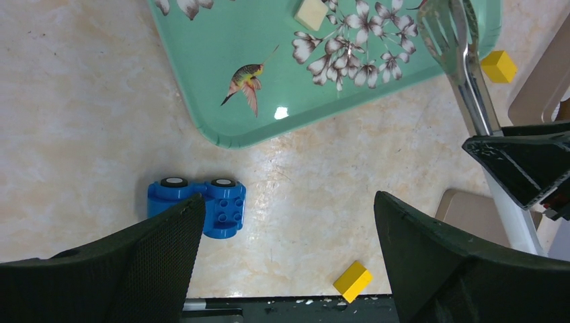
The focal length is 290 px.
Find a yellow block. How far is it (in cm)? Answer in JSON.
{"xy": [355, 279], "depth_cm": 40.8}
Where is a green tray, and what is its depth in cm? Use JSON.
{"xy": [222, 35], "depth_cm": 27.5}
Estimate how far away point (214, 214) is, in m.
0.297
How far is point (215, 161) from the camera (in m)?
0.306
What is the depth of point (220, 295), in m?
0.347
